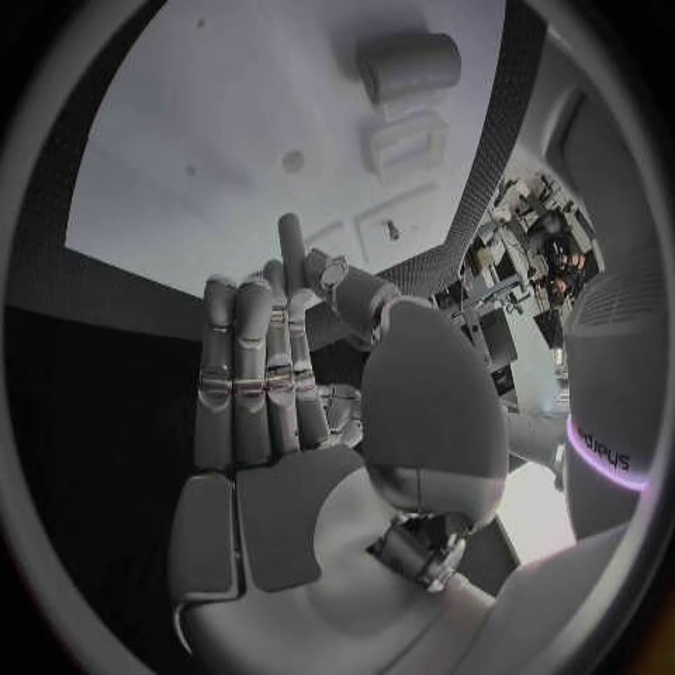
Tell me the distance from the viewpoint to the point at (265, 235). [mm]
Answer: 186
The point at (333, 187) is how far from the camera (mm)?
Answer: 162
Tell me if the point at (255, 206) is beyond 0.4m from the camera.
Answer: no
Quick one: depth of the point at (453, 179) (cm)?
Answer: 17.6
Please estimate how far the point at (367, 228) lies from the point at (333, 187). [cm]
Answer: 7.9
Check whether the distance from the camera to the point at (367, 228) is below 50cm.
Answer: yes
